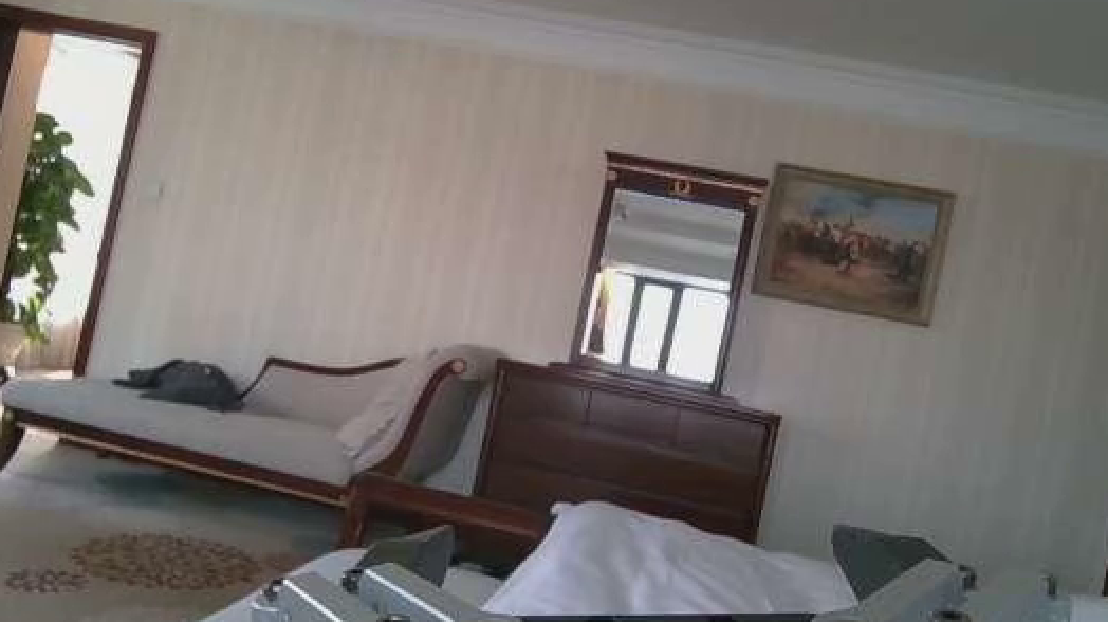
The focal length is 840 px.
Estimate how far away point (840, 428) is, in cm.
363.4
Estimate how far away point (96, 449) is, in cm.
389.1
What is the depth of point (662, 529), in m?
1.67
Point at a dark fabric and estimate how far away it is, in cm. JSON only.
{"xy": [180, 381], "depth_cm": 356.8}
